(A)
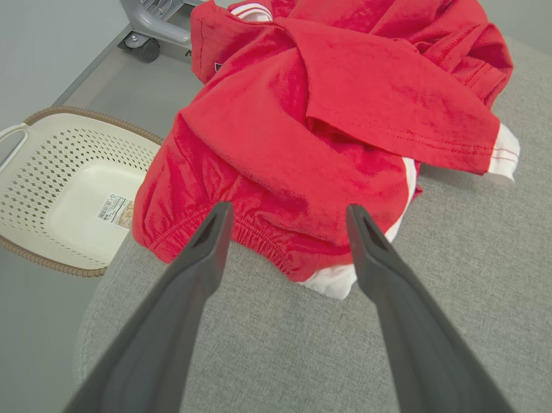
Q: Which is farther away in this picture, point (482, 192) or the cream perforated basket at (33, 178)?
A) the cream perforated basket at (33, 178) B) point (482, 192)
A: A
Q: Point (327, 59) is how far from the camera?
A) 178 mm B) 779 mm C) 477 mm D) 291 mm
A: A
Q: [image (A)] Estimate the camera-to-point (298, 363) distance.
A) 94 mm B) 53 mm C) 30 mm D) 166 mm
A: D
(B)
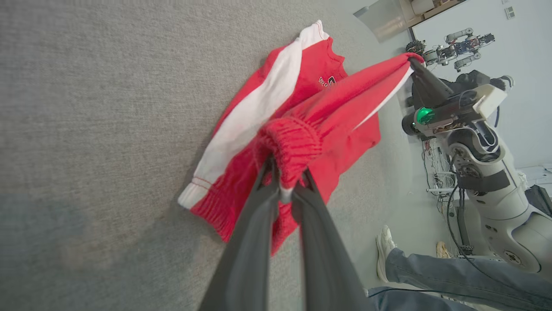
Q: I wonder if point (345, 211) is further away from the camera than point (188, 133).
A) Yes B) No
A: A
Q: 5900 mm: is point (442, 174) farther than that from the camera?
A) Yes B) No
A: B
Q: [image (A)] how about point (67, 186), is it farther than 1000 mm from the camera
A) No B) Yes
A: A
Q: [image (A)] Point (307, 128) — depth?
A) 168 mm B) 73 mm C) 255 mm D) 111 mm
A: A
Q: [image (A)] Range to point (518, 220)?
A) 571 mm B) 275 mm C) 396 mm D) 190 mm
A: D
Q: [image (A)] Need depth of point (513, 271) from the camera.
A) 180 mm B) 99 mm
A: A
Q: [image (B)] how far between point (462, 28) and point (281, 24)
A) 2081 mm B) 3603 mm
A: B
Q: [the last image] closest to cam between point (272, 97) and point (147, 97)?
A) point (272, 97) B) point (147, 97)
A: B
